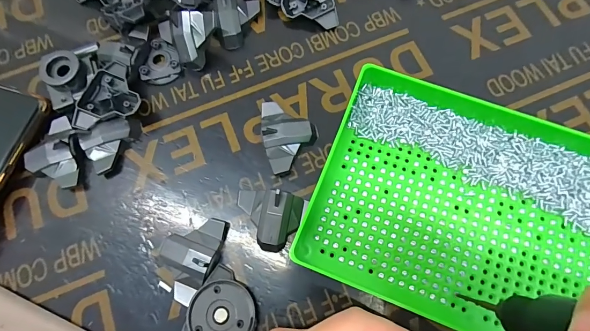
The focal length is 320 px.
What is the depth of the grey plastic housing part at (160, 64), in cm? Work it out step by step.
Endpoints: (169, 43), (152, 84)
Real size ≈ 3.8 cm
Size in pixels = √((169 - 152)² + (84 - 43)²) = 44 px
Depth = focal length × real size / size in pixels = 320 × 3.8 / 44 = 27.6 cm
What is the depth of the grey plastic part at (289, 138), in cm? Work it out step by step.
Endpoints: (275, 102), (275, 175)
Real size ≈ 5.7 cm
Size in pixels = 175 - 102 = 73 px
Depth = focal length × real size / size in pixels = 320 × 5.7 / 73 = 25.0 cm
